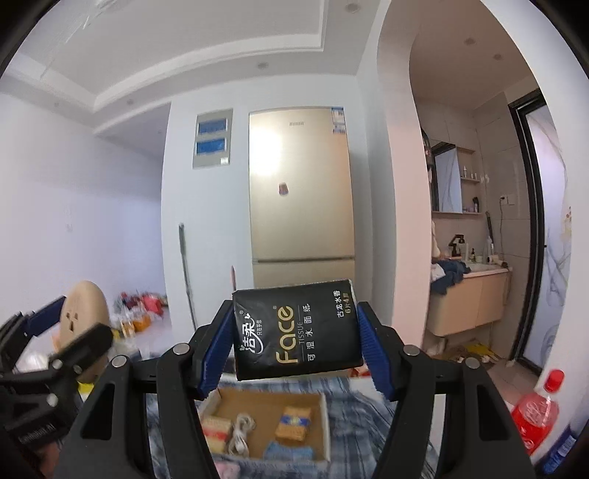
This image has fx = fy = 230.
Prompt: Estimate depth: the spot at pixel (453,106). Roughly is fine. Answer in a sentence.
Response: I'd say 1.44 meters.

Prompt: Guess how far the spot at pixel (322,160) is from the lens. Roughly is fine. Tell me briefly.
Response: Roughly 1.08 meters from the viewpoint.

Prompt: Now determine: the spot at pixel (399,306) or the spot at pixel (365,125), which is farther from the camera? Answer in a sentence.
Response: That would be the spot at pixel (365,125).

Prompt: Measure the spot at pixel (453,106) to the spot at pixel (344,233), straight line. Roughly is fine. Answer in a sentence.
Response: I get 1.84 meters.

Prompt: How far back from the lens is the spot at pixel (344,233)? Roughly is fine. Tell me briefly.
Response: Estimated at 1.10 meters.

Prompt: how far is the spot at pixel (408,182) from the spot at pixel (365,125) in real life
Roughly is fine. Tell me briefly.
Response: Around 0.69 meters, point to point.

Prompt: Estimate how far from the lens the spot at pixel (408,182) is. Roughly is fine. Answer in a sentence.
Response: It's about 1.13 meters away.

